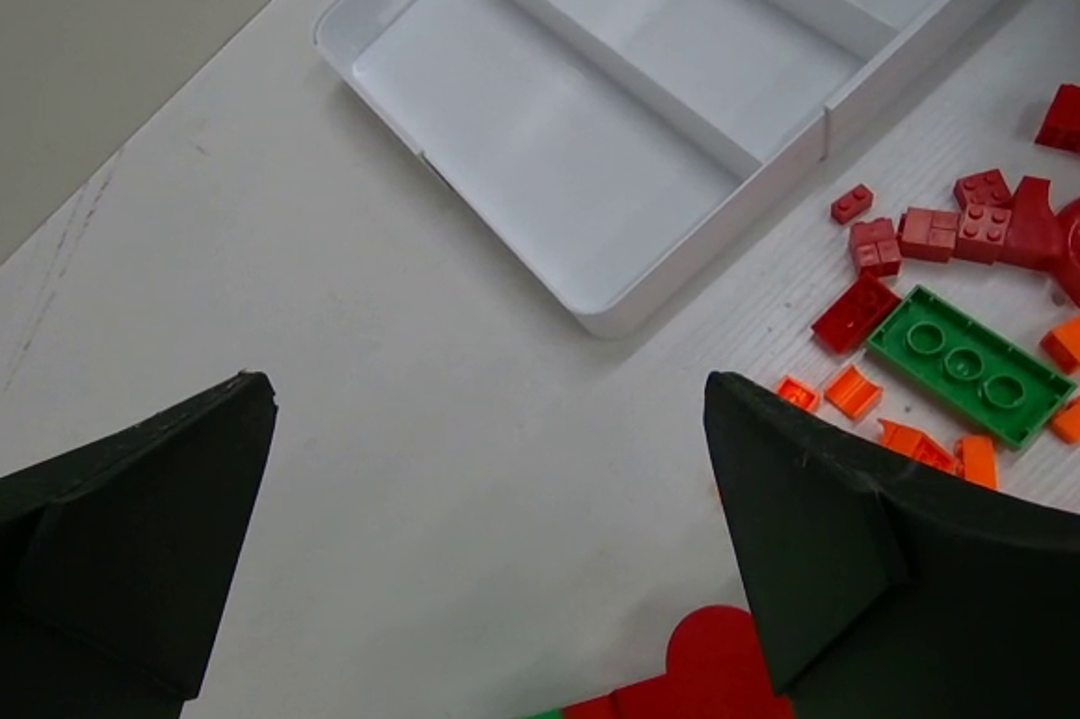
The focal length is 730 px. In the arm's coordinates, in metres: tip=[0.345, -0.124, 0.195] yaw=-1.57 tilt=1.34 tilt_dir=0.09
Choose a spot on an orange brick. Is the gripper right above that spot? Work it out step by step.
Orange brick: pixel (854, 396)
Where the gripper would land: (657, 518)
Error right in the image ≈ 0.083 m
Error up in the image ≈ 0.041 m
Image right, in the arm's axes = (cos(yaw), sin(yaw)) = (cos(-1.57), sin(-1.57)) = (0.001, -1.000)
Image up, in the arm's axes = (-sin(yaw), cos(yaw)) = (1.000, 0.001)
Move = error right × image right + error up × image up = 0.083 × (0.001, -1.000) + 0.041 × (1.000, 0.001) = (0.041, -0.083) m
New position = tip + move = (0.345, -0.124) + (0.041, -0.083) = (0.386, -0.207) m
Distance to move = √(0.041² + (-0.083)²) = 0.093 m
Lined up (within 0.02 m)? 0.093 ≥ 0.02, so no
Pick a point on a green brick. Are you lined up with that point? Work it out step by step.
Green brick: pixel (971, 365)
Where the gripper would land: (657, 518)
Error right in the image ≈ 0.126 m
Error up in the image ≈ 0.047 m
Image right, in the arm's axes = (cos(yaw), sin(yaw)) = (cos(-1.57), sin(-1.57)) = (0.001, -1.000)
Image up, in the arm's axes = (-sin(yaw), cos(yaw)) = (1.000, 0.001)
Move = error right × image right + error up × image up = 0.126 × (0.001, -1.000) + 0.047 × (1.000, 0.001) = (0.047, -0.126) m
New position = tip + move = (0.345, -0.124) + (0.047, -0.126) = (0.392, -0.250) m
Distance to move = √(0.047² + (-0.126)²) = 0.134 m
Lined up (within 0.02 m)? 0.134 ≥ 0.02, so no
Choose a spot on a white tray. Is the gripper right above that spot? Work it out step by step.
White tray: pixel (599, 47)
Where the gripper would land: (657, 518)
Error right in the image ≈ -0.002 m
Error up in the image ≈ 0.229 m
Image right, in the arm's axes = (cos(yaw), sin(yaw)) = (cos(-1.57), sin(-1.57)) = (0.001, -1.000)
Image up, in the arm's axes = (-sin(yaw), cos(yaw)) = (1.000, 0.001)
Move = error right × image right + error up × image up = -0.002 × (0.001, -1.000) + 0.229 × (1.000, 0.001) = (0.229, 0.002) m
New position = tip + move = (0.345, -0.124) + (0.229, 0.002) = (0.574, -0.122) m
Distance to move = √(0.229² + 0.002²) = 0.229 m
Lined up (within 0.02 m)? 0.229 ≥ 0.02, so no
